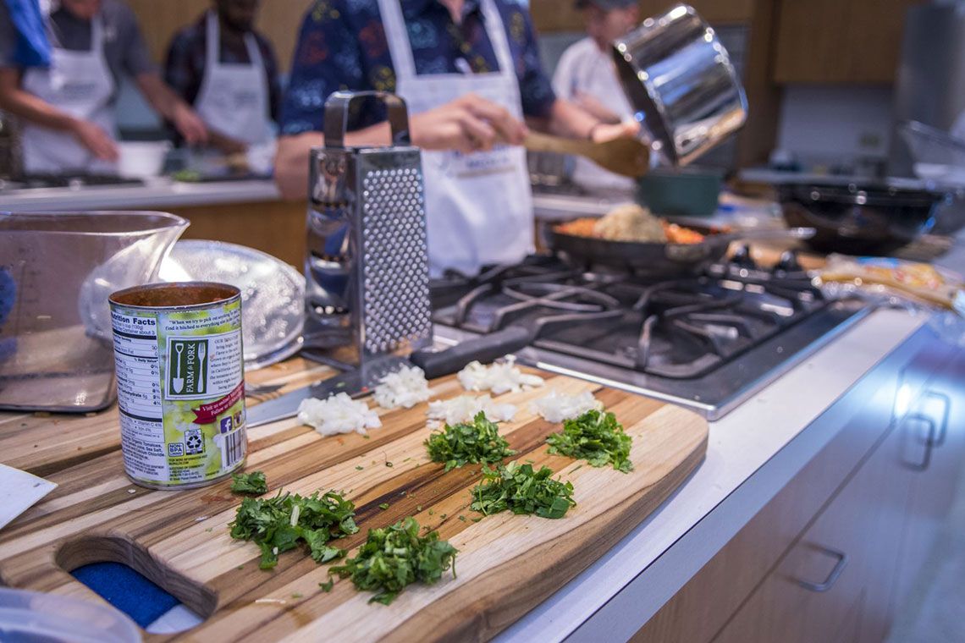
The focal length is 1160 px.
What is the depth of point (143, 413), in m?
0.808
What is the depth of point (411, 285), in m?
1.039
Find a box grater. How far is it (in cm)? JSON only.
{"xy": [365, 242], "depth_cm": 99.2}
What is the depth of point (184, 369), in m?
0.804
